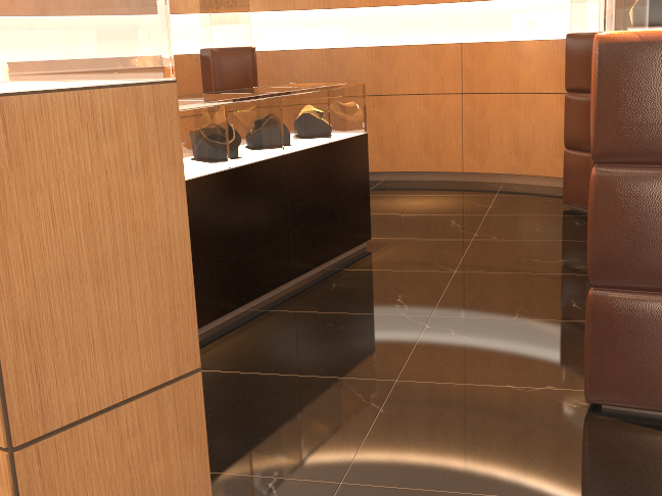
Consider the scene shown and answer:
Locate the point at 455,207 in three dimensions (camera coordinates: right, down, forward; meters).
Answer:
(1.13, -0.37, 8.26)

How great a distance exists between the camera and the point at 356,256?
6532 millimetres

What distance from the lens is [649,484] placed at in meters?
3.04

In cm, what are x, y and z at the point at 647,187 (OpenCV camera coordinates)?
(118, -23, 336)

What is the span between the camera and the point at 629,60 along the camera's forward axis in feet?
10.8

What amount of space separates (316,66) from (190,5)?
1.45 m

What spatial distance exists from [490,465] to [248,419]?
1051 mm

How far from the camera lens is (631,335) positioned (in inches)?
138

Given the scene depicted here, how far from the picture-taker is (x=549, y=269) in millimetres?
5914

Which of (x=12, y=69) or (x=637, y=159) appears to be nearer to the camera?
(x=12, y=69)

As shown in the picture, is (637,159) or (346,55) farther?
(346,55)

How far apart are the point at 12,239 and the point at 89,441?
361 mm

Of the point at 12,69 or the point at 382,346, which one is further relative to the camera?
the point at 382,346

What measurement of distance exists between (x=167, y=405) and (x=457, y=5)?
8.39m

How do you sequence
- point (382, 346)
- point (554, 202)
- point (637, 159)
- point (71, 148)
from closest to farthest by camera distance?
point (71, 148) → point (637, 159) → point (382, 346) → point (554, 202)

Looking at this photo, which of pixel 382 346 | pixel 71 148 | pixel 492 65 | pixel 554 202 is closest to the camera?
pixel 71 148

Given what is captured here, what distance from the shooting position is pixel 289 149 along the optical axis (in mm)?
5629

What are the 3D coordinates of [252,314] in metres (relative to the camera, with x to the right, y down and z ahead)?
(-0.45, 0.39, 5.22)

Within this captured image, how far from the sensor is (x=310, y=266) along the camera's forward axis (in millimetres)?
5954

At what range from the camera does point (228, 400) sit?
3962 mm

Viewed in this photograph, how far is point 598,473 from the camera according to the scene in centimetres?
314

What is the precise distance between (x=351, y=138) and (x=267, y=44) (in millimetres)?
3670

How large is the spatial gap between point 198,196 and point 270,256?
2.78 feet
